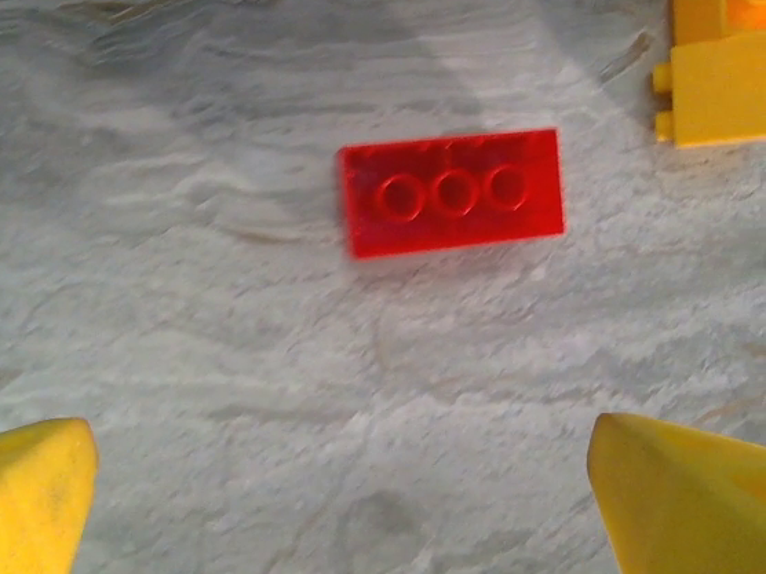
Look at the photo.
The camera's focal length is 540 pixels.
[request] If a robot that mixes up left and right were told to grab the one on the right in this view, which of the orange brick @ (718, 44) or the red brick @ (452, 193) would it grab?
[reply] the red brick
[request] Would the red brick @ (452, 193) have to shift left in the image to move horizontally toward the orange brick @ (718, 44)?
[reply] no
